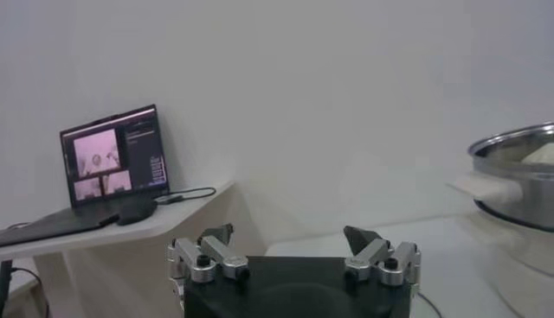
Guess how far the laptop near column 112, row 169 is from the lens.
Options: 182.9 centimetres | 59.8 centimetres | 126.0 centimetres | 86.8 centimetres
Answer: 86.8 centimetres
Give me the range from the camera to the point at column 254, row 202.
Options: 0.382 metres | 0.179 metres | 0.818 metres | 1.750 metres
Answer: 0.818 metres
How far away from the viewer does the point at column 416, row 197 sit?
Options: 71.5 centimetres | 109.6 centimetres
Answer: 71.5 centimetres
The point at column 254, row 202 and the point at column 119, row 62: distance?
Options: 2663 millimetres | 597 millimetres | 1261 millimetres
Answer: 597 millimetres
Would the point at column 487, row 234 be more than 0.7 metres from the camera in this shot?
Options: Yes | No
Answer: No
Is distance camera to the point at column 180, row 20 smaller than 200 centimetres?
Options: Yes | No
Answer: Yes
